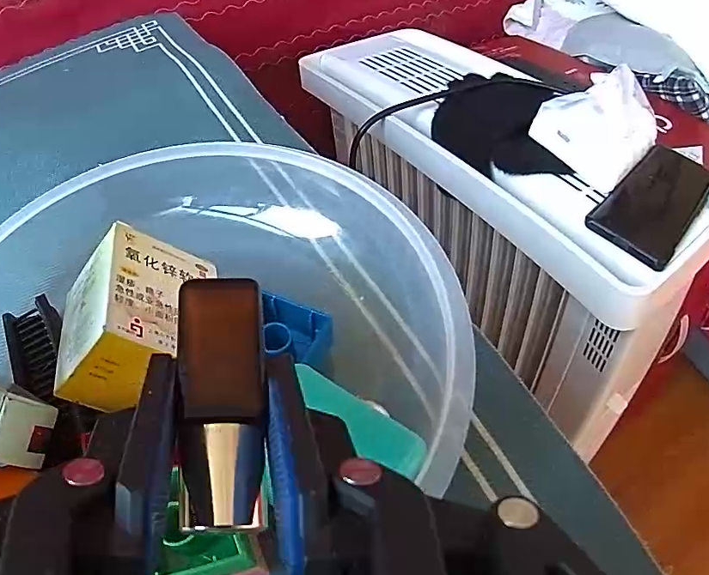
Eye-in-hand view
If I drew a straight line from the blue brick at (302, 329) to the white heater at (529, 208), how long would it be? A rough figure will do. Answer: Around 0.30 meters
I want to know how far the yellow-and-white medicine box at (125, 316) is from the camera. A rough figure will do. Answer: Around 0.14 meters
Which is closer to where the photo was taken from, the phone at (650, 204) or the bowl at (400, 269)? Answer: The bowl
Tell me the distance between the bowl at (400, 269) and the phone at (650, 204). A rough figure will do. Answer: Around 0.30 meters
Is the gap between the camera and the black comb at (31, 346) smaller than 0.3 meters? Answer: Yes
